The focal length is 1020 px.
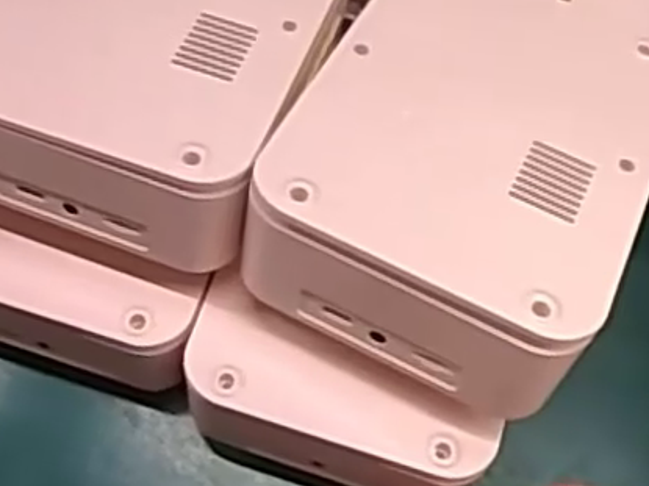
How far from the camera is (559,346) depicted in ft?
0.840

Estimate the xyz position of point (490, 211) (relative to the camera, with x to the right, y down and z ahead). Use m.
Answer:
(0.044, -0.008, 0.272)

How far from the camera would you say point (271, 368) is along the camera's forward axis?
12.30 inches

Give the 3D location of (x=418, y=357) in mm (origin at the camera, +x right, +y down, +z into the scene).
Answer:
(26, 31, 284)

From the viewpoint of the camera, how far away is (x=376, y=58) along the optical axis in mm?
300

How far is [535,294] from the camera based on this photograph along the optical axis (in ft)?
0.843

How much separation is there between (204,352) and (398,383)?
0.195 ft

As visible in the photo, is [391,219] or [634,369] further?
[634,369]

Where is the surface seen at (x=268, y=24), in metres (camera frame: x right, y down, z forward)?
(-0.017, -0.066, 0.303)

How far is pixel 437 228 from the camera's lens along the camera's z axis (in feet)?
0.876

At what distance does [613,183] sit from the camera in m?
0.282

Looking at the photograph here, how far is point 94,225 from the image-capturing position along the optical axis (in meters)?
0.298

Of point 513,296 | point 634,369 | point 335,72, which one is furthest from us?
point 634,369

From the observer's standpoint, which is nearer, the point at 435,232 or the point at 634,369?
the point at 435,232

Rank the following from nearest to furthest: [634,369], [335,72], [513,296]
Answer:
[513,296] < [335,72] < [634,369]

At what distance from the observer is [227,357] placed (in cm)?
31.1

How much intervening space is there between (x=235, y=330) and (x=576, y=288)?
4.23 inches

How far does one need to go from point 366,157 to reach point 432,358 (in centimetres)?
5.8

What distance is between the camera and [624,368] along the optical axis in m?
0.378

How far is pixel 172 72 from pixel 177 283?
0.071m

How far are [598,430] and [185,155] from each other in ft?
0.624

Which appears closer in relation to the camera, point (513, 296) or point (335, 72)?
point (513, 296)

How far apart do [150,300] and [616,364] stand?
0.173 metres
